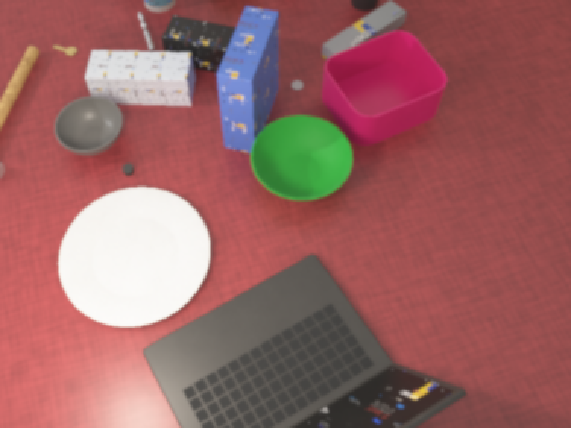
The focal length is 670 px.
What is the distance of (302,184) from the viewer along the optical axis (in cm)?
118.1

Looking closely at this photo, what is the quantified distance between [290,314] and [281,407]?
0.140m

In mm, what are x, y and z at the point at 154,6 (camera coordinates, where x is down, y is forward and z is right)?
(-438, 1373, -277)

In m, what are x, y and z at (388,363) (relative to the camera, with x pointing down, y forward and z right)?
(0.220, 1.026, 0.149)

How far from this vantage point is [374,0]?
4.479 ft

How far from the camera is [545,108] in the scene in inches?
50.04

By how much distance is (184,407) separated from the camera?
0.986 metres

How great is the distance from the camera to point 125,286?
1082mm

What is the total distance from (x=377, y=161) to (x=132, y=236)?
17.73 inches

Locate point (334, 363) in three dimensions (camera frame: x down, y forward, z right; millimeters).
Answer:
(221, 1022, 72)

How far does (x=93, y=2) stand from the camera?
1.399 m

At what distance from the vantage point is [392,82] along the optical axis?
129.4 centimetres

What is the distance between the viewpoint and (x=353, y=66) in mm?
1272

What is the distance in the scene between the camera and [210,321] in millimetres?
1050
